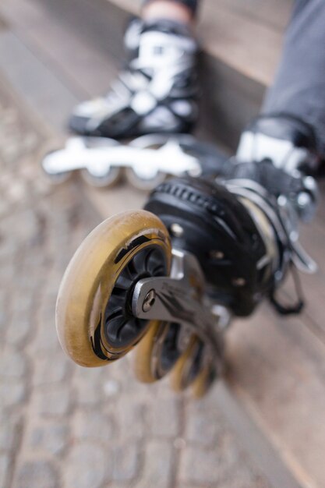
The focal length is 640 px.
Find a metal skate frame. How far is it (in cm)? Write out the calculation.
Pixel: (183, 302)
Opposite edges: (150, 277), (222, 335)
Apparent span = √((222 − 150)² + (335 − 277)²) = 92 px
Real span ≈ 5.9 cm
Depth = focal length × real span ÷ apparent span = 640 × 5.9 ÷ 92 = 41.0 cm
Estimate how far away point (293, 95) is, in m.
0.57
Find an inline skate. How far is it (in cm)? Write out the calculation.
Pixel: (182, 273)
Opposite edges: (70, 355), (309, 182)
Apparent span = √((309 − 70)² + (355 − 182)²) = 295 px
Real span ≈ 19.0 cm
Depth = focal length × real span ÷ apparent span = 640 × 19.0 ÷ 295 = 41.2 cm
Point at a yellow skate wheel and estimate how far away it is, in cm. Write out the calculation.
Pixel: (109, 287)
Opposite edges: (76, 362), (143, 210)
Apparent span = √((143 − 76)² + (362 − 210)²) = 166 px
Real span ≈ 8.8 cm
Depth = focal length × real span ÷ apparent span = 640 × 8.8 ÷ 166 = 33.9 cm
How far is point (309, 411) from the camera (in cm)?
56.4
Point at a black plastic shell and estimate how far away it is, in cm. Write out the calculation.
Pixel: (215, 238)
Opposite edges: (173, 178), (259, 300)
Apparent span = √((259 − 173)² + (300 − 178)²) = 149 px
Real span ≈ 9.7 cm
Depth = focal length × real span ÷ apparent span = 640 × 9.7 ÷ 149 = 41.7 cm
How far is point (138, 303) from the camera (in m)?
0.36
